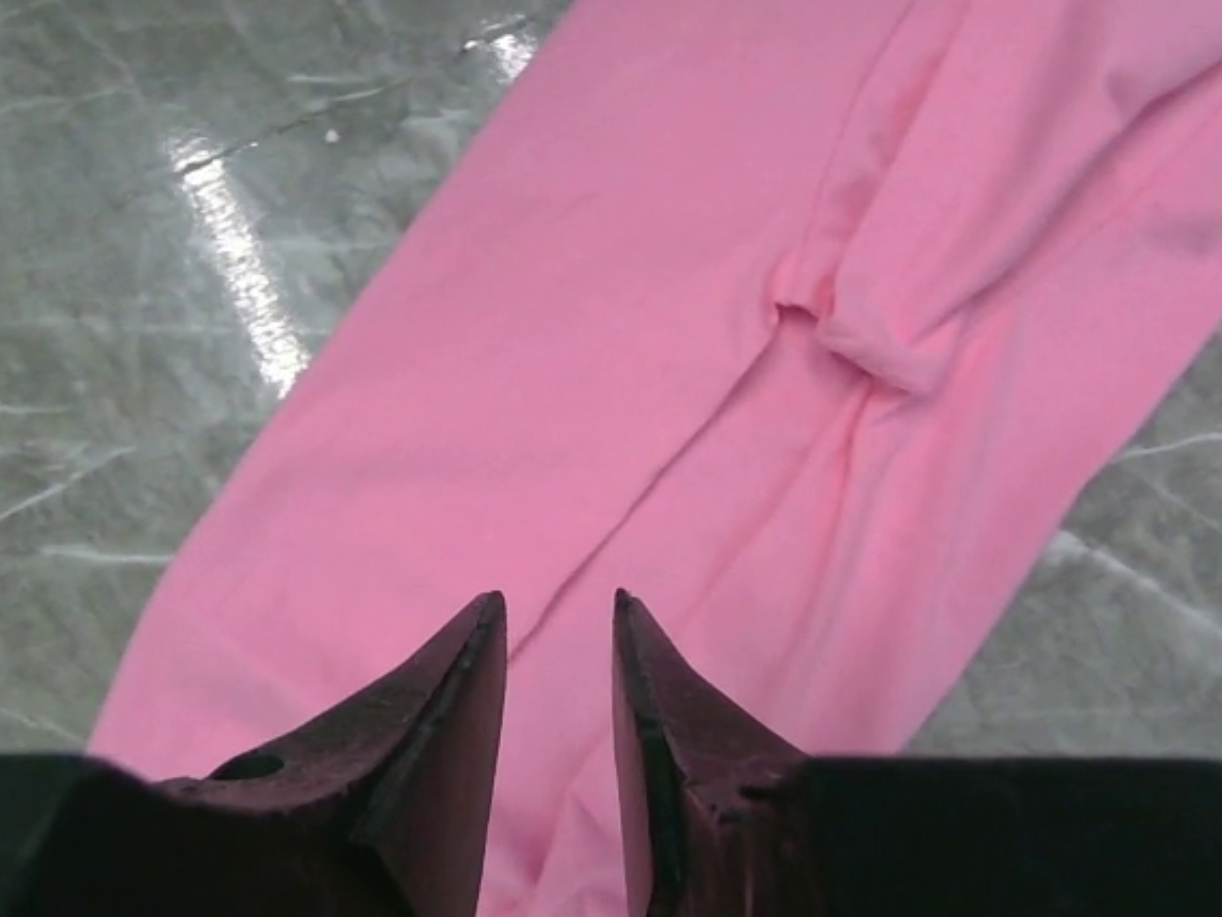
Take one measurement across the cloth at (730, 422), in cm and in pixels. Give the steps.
True size ≈ 24.1 cm
Endpoints: (432, 199), (994, 620)
Size in the image = √((994 - 432)² + (620 - 199)²) = 702 px
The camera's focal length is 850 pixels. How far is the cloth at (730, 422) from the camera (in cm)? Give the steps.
Distance from the camera = focal length · true size / size in the image = 850 · 24.1 / 702 = 29.2 cm
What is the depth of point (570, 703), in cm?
29.8
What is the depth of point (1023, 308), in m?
0.28
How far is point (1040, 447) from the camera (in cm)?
28.9
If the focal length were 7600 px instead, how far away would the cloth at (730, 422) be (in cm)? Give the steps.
Distance from the camera = focal length · true size / size in the image = 7600 · 24.1 / 702 = 260.9 cm
